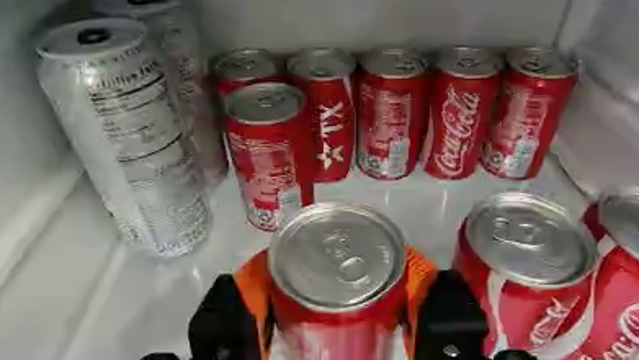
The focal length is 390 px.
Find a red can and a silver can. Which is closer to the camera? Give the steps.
Red can: pixel (340, 254), depth ≈ 13.3 cm
Silver can: pixel (103, 77), depth ≈ 20.1 cm
Compare the depths: 13.3 < 20.1
Closer to the camera: red can
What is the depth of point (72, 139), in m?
0.22
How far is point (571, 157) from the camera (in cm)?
34.3
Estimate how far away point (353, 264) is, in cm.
13.0
